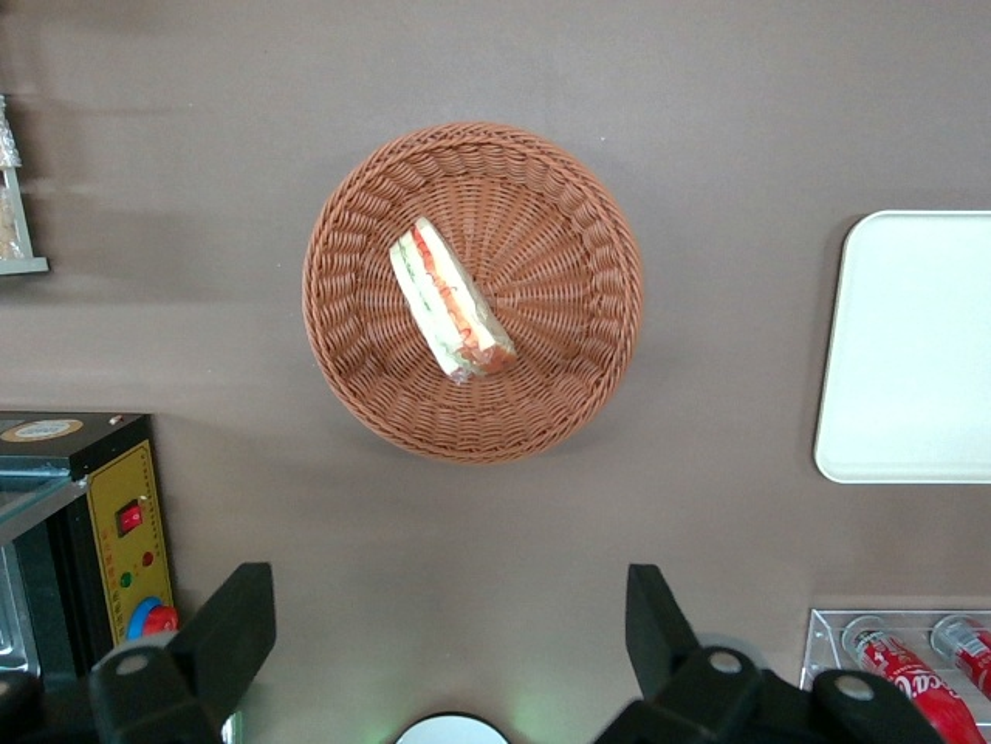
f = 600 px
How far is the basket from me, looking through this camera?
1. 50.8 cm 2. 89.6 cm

1

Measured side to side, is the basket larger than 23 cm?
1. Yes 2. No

1

